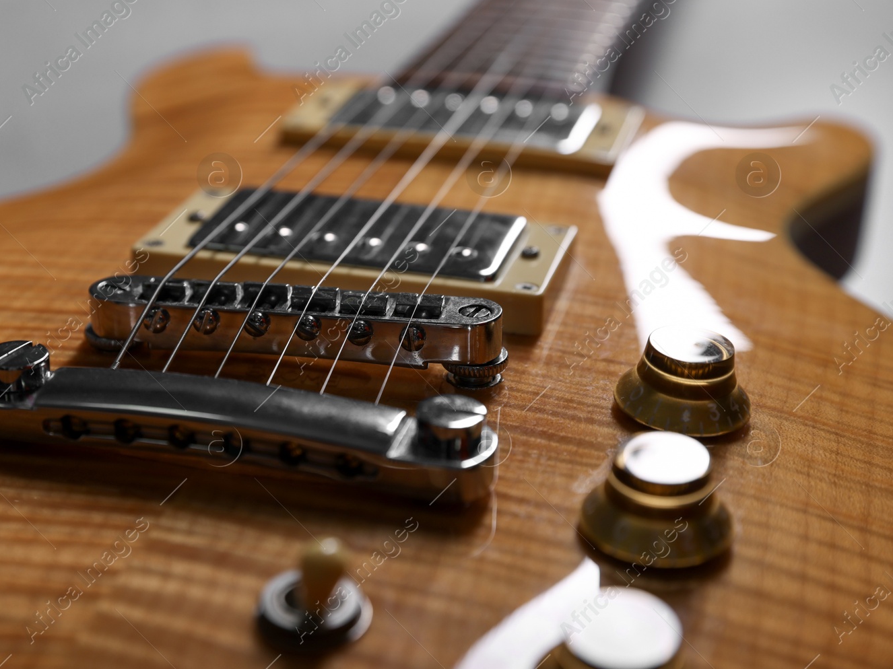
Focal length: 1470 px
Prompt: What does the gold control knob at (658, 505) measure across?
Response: 2.3 centimeters

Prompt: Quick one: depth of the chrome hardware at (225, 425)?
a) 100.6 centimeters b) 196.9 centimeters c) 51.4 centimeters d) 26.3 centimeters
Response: d

